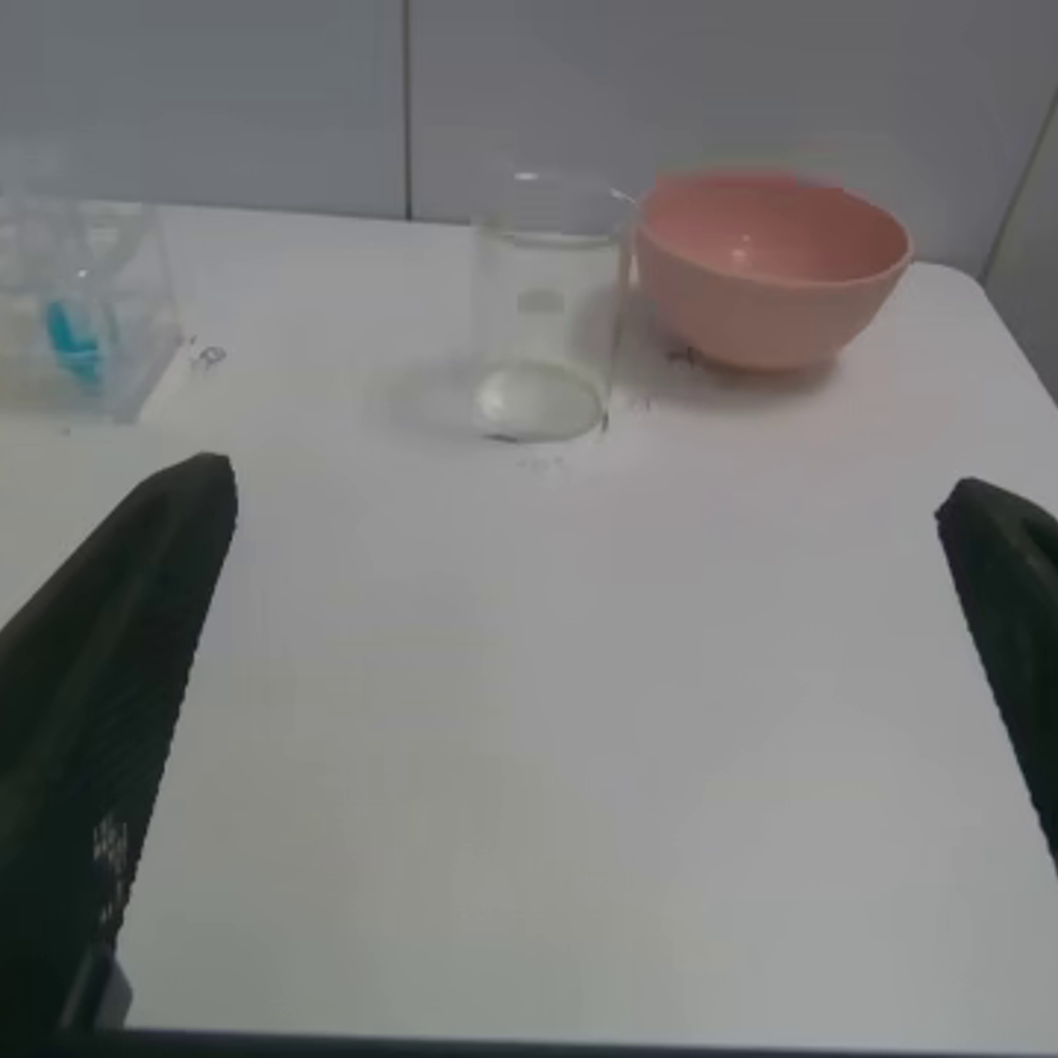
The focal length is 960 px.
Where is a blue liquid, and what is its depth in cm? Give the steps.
Location: (66, 321)
Endpoints: (61, 301), (90, 390)
Size in pixels = sqrt((90 - 61)**2 + (390 - 301)**2) = 94 px
True size ~ 4.6 cm
Distance from the camera = focal length * true size / size in pixels = 960 * 4.6 / 94 = 47.0 cm
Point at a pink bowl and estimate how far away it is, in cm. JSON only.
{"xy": [771, 254], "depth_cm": 56.9}
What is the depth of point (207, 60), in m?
0.59
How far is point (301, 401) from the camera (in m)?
0.49
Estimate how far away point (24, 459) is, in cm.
44.5
